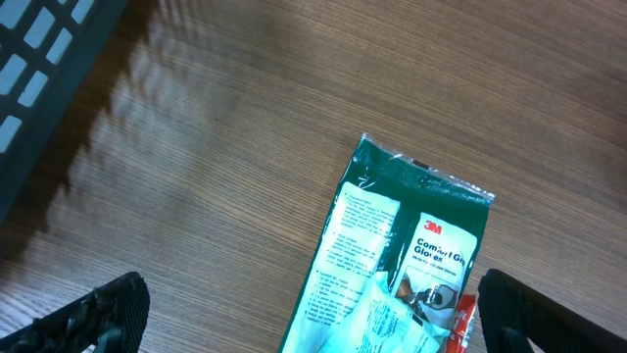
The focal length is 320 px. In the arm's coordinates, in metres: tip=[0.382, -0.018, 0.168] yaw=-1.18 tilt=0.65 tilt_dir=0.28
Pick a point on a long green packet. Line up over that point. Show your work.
Long green packet: at (408, 215)
Where the gripper would land: (294, 256)
Error right in the image ≈ 0.096 m
Error up in the image ≈ 0.035 m
Image right, in the arm's axes = (cos(yaw), sin(yaw)) = (cos(-1.18), sin(-1.18)) = (0.381, -0.925)
Image up, in the arm's axes = (-sin(yaw), cos(yaw)) = (0.925, 0.381)
Move = error right × image right + error up × image up = 0.096 × (0.381, -0.925) + 0.035 × (0.925, 0.381) = (0.069, -0.075) m
Goal = tip + move = (0.382, -0.018) + (0.069, -0.075) = (0.451, -0.093) m
Distance to move = √(0.069² + (-0.075)²) = 0.102 m
Already lined up (within 0.02 m)? 0.102 ≥ 0.02, so no
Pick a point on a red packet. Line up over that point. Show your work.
Red packet: at (458, 339)
Where the gripper would land: (294, 256)
Error right in the image ≈ 0.125 m
Error up in the image ≈ -0.060 m
Image right, in the arm's axes = (cos(yaw), sin(yaw)) = (cos(-1.18), sin(-1.18)) = (0.381, -0.925)
Image up, in the arm's axes = (-sin(yaw), cos(yaw)) = (0.925, 0.381)
Move = error right × image right + error up × image up = 0.125 × (0.381, -0.925) + (-0.060) × (0.925, 0.381) = (-0.008, -0.138) m
Goal = tip + move = (0.382, -0.018) + (-0.008, -0.138) = (0.374, -0.156) m
Distance to move = √((-0.008)² + (-0.138)²) = 0.138 m
Already lined up (within 0.02 m)? 0.138 ≥ 0.02, so no
